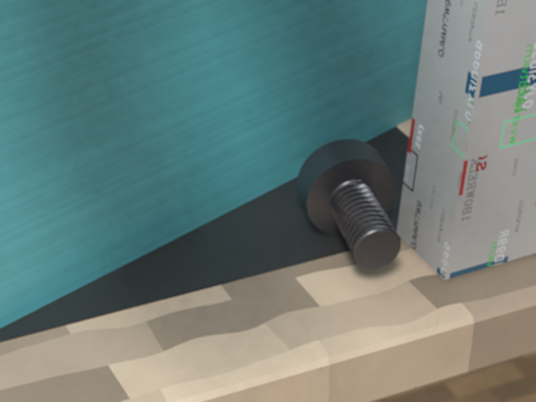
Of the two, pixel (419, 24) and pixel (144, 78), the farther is pixel (419, 24).
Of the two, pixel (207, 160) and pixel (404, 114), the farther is pixel (404, 114).
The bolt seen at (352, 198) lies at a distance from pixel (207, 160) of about sixty-one millimetres.
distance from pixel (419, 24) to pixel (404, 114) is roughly forty-seven millimetres
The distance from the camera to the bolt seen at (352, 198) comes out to five hundred sixty-nine millimetres.
